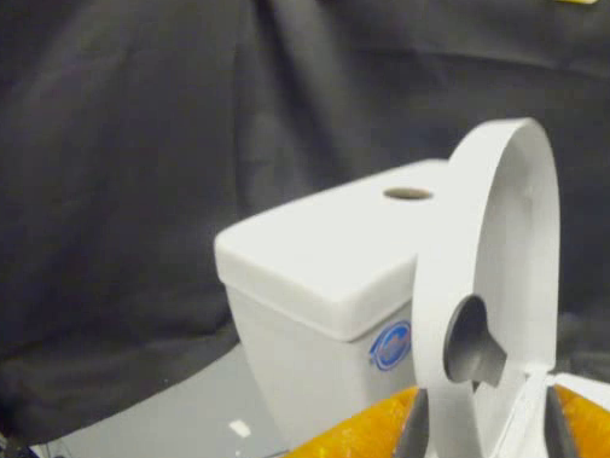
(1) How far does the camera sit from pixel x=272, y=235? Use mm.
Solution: About 278 millimeters from the camera.
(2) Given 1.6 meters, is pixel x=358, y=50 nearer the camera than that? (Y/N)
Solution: Y
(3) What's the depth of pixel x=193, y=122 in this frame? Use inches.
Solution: Around 44.0 inches.
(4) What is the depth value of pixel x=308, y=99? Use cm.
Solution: Somewhere near 109.8 centimeters.
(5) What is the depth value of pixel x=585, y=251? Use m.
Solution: It's about 0.784 meters away.
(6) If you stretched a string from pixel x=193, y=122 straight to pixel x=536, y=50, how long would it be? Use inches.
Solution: Roughly 37.9 inches in a straight line.
